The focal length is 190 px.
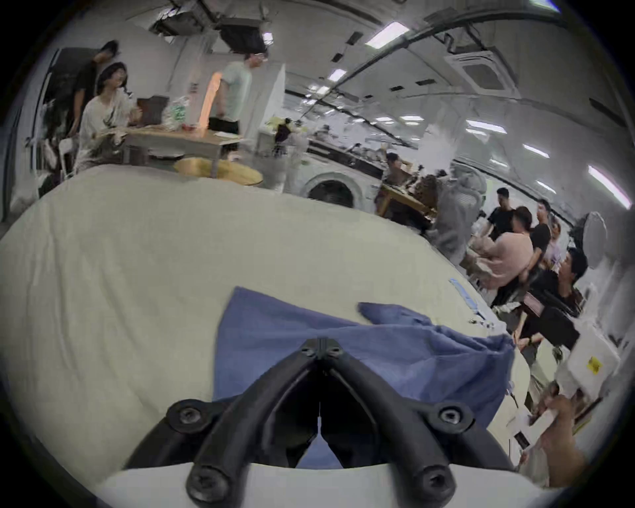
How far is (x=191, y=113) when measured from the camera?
3610mm

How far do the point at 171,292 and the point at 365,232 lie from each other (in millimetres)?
688

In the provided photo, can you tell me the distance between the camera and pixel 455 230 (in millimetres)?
1035

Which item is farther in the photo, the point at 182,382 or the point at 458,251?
the point at 458,251

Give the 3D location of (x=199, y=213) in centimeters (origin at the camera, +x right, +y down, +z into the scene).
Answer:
(-32.0, -11.2, 43.9)

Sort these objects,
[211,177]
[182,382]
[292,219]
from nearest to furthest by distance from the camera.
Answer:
[182,382]
[292,219]
[211,177]

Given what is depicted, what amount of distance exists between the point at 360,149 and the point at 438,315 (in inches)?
57.58

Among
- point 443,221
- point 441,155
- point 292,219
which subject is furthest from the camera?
point 441,155

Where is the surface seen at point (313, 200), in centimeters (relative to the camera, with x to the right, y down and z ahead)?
(-2.0, -26.7, 89.7)

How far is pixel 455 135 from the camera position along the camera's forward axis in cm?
448.3

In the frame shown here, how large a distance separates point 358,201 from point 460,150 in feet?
22.528

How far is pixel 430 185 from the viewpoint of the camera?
4.224ft

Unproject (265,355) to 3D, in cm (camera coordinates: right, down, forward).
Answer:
(-6.9, 13.3, 22.0)

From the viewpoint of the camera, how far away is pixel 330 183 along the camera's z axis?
1181 mm

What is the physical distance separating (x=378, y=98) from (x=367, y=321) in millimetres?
8802

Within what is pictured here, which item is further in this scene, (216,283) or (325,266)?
(325,266)

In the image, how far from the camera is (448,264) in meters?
0.867

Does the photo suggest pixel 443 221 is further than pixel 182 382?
Yes

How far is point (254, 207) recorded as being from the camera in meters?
0.589

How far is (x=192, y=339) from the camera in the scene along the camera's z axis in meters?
0.196

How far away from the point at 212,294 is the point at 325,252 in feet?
1.008

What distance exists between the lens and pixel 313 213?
2.395 ft

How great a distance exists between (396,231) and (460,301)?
0.506m
